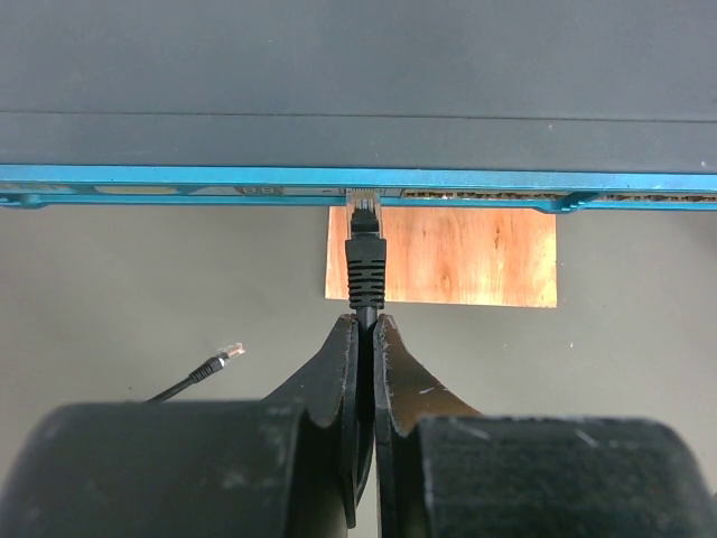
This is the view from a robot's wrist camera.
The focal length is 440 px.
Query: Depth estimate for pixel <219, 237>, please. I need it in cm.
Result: approximately 42.0 cm
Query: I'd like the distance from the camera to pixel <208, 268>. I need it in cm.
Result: approximately 41.6 cm
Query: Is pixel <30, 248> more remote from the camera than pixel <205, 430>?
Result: yep
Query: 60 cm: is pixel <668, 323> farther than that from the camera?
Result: nope
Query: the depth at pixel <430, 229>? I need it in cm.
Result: approximately 42.3 cm
